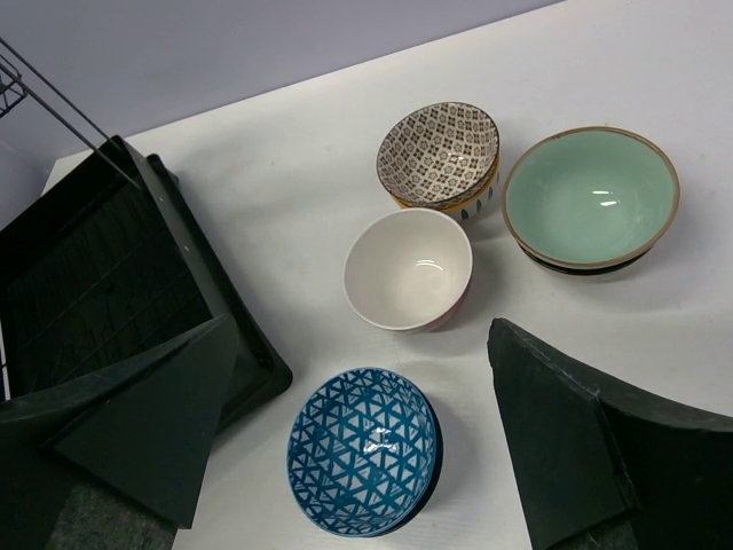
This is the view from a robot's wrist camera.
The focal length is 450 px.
Q: Reading the photo left to right like a line of English text, do you come to the mint green bowl near (591, 195) after or before the photo's centre?
A: After
Q: For a person standing where the camera is and facing the same way, which hand, left or right, is farther from the mint green bowl near (591, 195)?
A: Left
